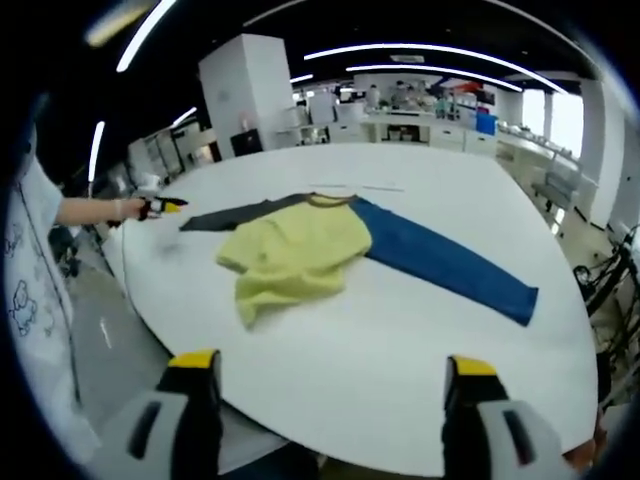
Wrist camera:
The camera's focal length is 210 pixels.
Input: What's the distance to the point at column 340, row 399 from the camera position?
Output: 193 mm
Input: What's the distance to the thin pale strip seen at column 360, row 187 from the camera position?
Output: 579 mm
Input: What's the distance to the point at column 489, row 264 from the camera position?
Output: 294 mm
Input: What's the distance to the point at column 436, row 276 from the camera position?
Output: 299 mm
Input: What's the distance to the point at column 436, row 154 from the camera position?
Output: 793 mm
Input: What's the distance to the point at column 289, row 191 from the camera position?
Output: 630 mm
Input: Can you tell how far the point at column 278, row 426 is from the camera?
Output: 172 mm
